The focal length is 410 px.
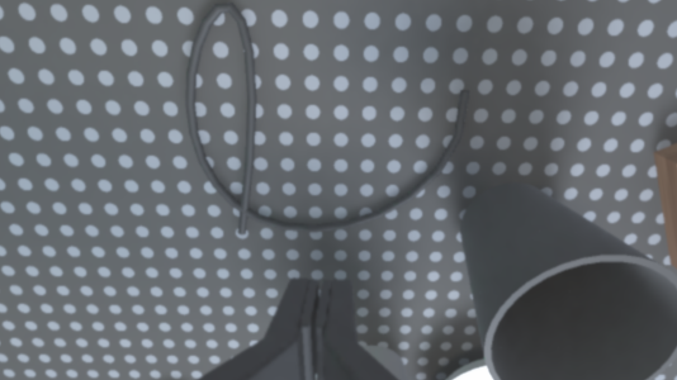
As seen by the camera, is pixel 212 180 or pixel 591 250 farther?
pixel 212 180

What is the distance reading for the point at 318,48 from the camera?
0.753ft

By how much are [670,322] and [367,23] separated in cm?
20.6

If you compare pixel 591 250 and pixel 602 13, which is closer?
pixel 591 250

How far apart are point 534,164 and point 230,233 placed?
202 mm

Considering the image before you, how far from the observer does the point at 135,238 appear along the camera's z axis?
0.930 ft

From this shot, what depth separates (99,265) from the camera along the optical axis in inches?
11.54

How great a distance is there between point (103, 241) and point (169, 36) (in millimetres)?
146

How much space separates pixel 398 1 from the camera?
0.218 meters

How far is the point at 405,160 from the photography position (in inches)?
9.97

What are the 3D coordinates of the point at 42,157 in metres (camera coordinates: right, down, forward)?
(-0.180, -0.019, 0.262)

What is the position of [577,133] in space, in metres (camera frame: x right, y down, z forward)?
(0.144, -0.034, 0.242)

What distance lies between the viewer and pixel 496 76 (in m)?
0.231

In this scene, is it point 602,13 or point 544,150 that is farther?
point 544,150

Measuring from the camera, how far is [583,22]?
21.8cm

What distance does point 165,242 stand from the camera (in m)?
0.284

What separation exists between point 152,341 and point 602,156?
34.3 centimetres
